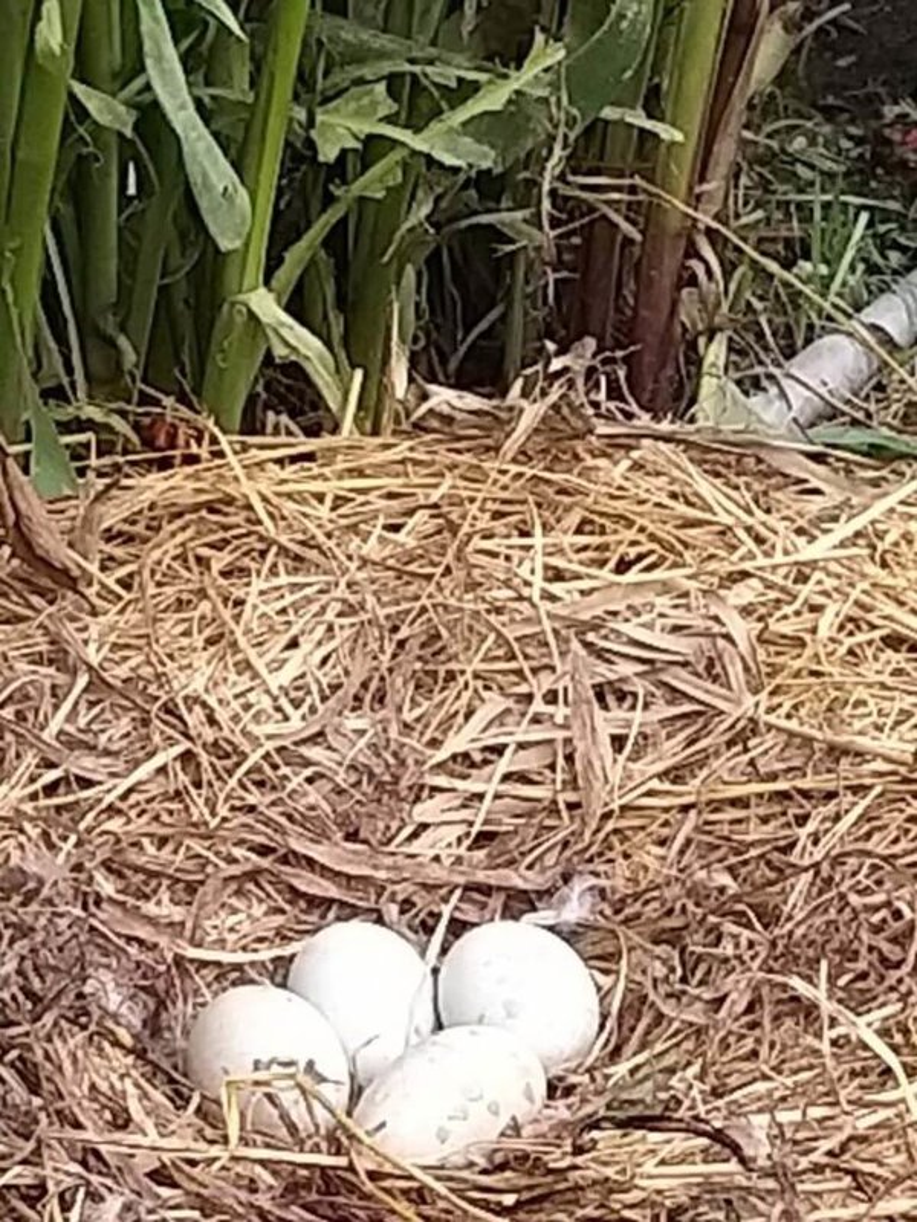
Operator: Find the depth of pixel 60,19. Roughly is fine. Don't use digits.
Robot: Five feet.
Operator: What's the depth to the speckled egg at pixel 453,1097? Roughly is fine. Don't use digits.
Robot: Four feet.
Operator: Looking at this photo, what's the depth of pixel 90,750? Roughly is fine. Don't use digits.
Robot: Five feet.
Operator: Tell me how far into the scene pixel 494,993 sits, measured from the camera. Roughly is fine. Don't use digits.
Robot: Five feet.
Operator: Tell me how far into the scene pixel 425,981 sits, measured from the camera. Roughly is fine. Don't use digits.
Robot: Five feet.
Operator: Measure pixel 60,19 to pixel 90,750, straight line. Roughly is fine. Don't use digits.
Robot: One foot.
